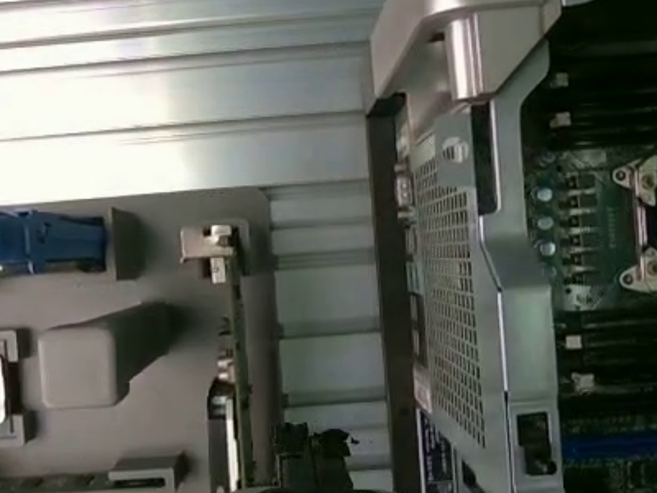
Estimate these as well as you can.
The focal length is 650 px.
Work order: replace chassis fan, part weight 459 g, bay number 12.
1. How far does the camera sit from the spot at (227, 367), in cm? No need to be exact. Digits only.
29
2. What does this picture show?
It shows an open computer chassis with a green circuit board on the right, a ridged metal surface in the middle, and a grey tray holding parts on the left.
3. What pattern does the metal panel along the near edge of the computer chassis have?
It has a grid of many small holes.
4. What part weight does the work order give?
459 g
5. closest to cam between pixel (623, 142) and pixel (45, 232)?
pixel (45, 232)
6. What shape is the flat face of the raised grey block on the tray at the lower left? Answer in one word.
Square
